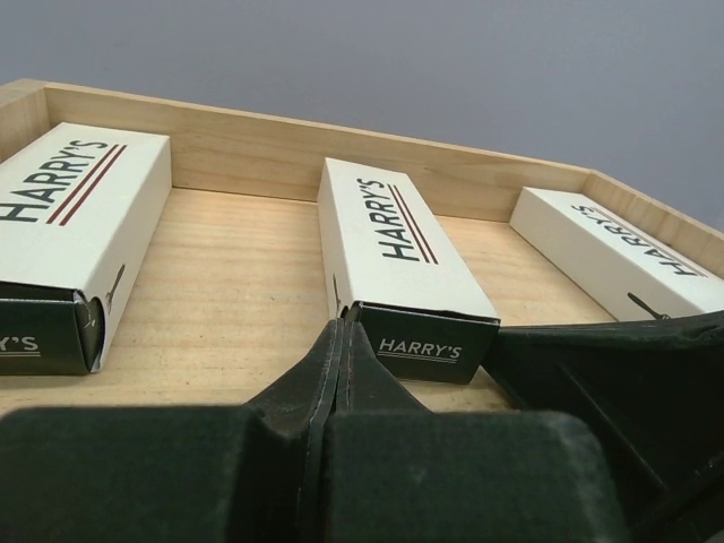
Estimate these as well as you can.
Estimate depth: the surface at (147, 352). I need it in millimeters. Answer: Approx. 156 mm
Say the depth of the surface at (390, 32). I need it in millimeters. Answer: Approx. 367 mm
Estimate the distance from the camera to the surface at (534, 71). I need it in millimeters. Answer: Approx. 420 mm
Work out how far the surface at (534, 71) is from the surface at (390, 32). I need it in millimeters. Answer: Approx. 151 mm
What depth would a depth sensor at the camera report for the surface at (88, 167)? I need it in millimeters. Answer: Approx. 195 mm
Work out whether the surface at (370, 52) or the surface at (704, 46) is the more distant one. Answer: The surface at (704, 46)
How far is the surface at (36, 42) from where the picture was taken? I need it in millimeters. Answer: Approx. 305 mm
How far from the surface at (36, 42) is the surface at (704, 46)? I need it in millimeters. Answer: Approx. 599 mm
